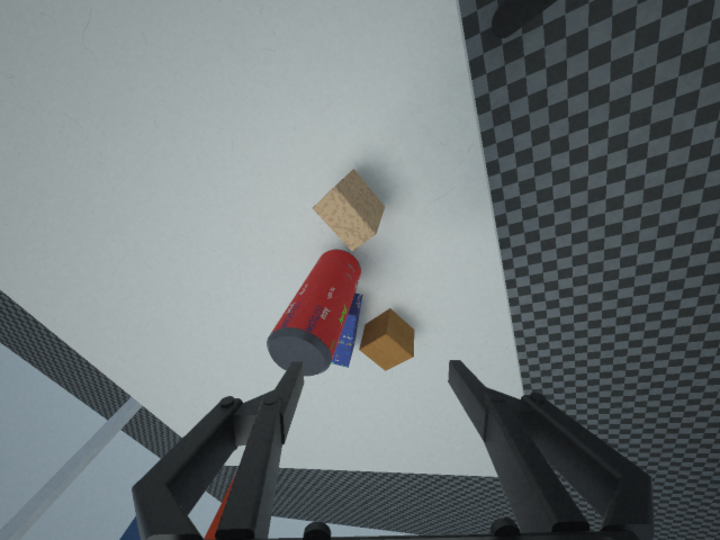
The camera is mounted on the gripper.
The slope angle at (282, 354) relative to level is 0°.
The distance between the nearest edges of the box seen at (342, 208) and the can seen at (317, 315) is 1.6 inches.
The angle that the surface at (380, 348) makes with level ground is 0°.
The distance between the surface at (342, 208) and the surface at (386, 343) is 6.7 inches.
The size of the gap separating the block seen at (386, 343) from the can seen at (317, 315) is 2.2 inches.
